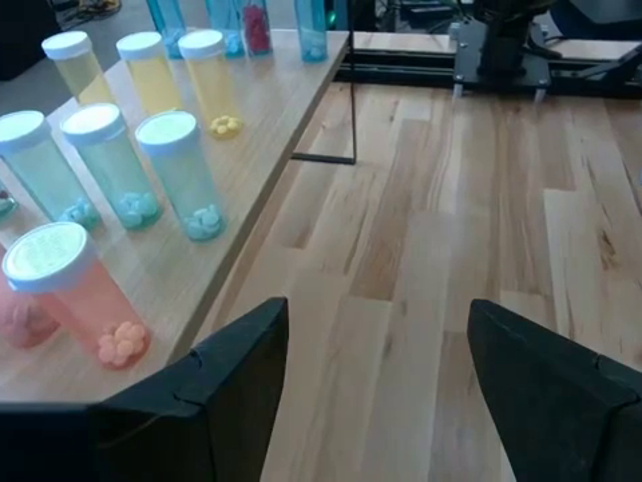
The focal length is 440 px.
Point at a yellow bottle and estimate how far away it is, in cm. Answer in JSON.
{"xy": [141, 46], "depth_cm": 25.4}
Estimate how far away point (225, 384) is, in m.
0.063
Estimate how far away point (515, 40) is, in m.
0.548
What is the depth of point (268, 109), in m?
0.310
